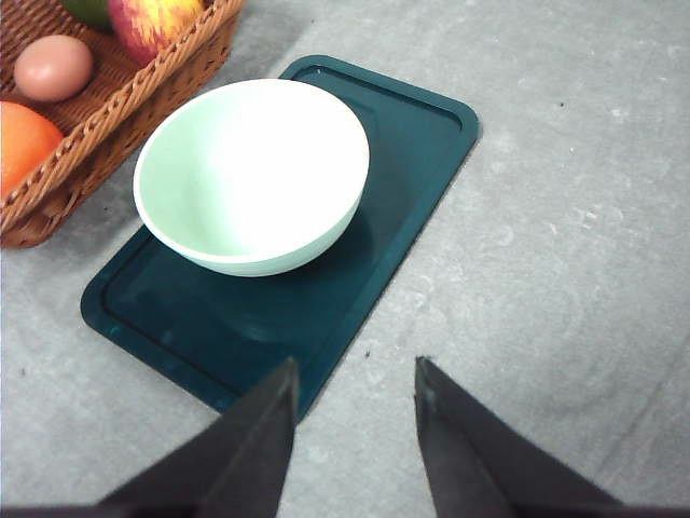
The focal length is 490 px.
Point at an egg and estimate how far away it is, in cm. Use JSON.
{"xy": [54, 67], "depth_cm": 36.5}
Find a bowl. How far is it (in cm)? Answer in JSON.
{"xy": [250, 178], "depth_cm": 32.6}
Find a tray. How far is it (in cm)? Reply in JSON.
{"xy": [214, 331], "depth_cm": 29.2}
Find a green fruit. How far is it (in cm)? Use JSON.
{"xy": [94, 16], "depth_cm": 39.4}
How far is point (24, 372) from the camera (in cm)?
29.0
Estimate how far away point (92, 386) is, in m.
0.283
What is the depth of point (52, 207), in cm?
31.8
